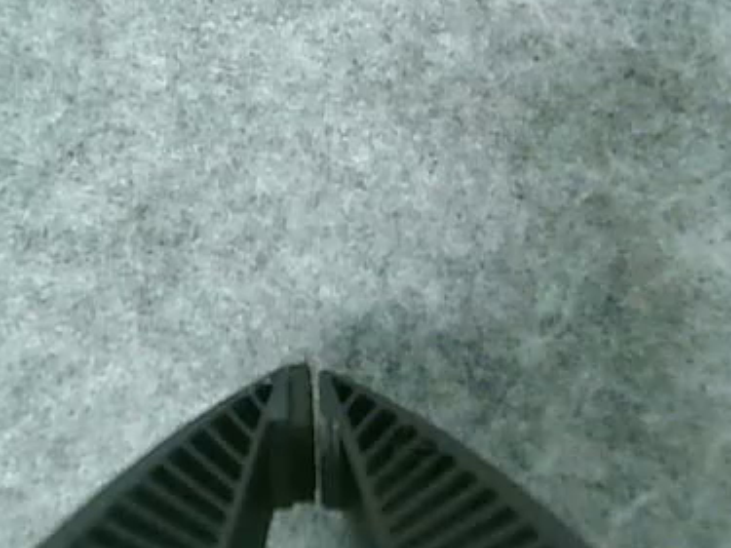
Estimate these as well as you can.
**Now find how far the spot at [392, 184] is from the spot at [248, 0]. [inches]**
about 1.6 inches

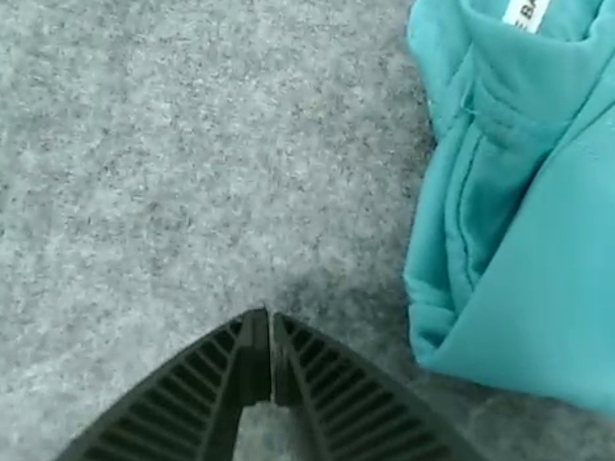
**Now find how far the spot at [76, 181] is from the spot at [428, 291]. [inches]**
about 3.6 inches

